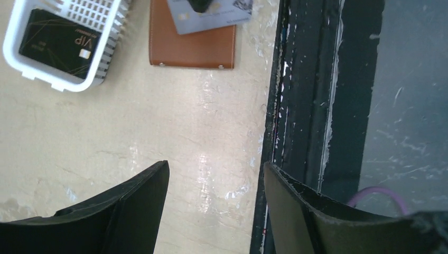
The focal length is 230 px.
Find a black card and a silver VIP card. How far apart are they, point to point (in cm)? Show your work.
Black card: at (59, 42), depth ≈ 25.3 cm
Silver VIP card: at (227, 12), depth ≈ 24.2 cm
Difference in the image plane ≈ 19.1 cm
Depth difference = 25.3 − 24.2 = 1.1 cm
Distance = √(difference in the image plane² + depth difference²) = √(19.1² + 1.1²) = 19.1 cm
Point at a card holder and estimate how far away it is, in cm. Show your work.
Pixel: (203, 50)
Edges: (149, 32), (235, 36)
Apparent size = √((235 − 149)² + (36 − 32)²) = 86 px
Real size ≈ 10.2 cm
Distance = focal length × real size ÷ apparent size = 230 × 10.2 ÷ 86 = 27.3 cm
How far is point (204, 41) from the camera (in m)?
0.271
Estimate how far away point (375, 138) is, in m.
0.280
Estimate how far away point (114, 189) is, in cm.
9.7
